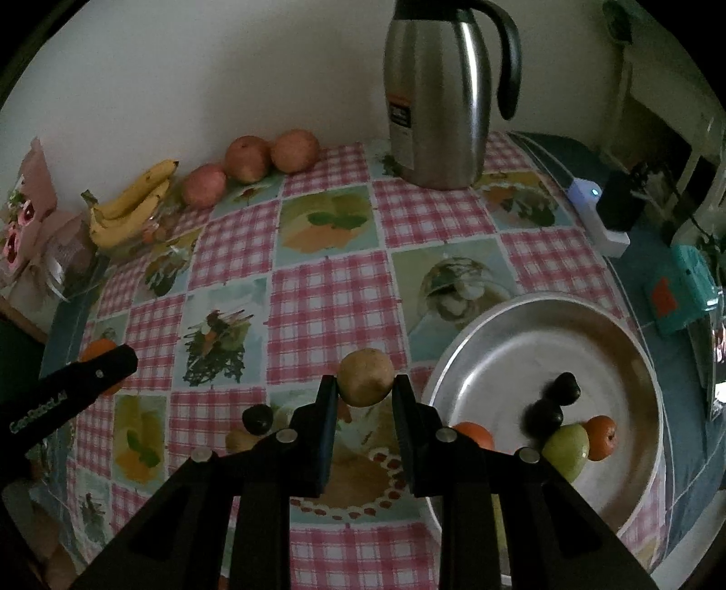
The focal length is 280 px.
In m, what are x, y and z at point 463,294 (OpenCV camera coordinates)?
(0.094, -0.016, 0.247)

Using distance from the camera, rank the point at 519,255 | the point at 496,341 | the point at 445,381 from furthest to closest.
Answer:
the point at 519,255 > the point at 496,341 > the point at 445,381

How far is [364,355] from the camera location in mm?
116

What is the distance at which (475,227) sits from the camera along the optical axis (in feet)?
0.92

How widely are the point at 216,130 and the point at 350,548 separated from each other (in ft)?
1.86

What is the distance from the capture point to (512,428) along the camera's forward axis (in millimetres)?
185

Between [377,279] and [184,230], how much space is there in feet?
1.11

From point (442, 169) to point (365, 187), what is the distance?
0.337ft

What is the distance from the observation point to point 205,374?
0.25 meters

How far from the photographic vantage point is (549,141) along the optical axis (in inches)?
14.26

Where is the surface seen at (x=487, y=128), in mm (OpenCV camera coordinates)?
(154, -223, 261)

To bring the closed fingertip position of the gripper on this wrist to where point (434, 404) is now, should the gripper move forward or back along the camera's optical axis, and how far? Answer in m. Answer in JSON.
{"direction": "forward", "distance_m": 0.050}

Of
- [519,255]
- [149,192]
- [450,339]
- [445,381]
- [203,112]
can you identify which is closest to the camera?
[445,381]

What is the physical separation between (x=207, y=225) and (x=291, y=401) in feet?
0.99

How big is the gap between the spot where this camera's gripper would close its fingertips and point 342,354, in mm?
110

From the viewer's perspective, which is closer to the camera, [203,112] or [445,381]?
[445,381]

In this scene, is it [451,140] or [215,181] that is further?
[215,181]

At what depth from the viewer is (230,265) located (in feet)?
1.01

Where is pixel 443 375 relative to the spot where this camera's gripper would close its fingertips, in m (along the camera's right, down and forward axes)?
(0.056, 0.008, 0.055)

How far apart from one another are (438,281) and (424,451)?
0.21 meters

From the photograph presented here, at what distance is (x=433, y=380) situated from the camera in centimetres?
18.4

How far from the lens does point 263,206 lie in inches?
13.81

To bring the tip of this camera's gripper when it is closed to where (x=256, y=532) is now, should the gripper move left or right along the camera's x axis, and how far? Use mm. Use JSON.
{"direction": "left", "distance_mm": 22}

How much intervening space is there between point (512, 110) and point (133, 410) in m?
0.53

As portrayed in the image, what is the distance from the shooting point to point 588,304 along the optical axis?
0.19 metres

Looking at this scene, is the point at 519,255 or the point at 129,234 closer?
the point at 519,255

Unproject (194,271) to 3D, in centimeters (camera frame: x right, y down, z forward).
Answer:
(-22.0, -5.3, 31.8)
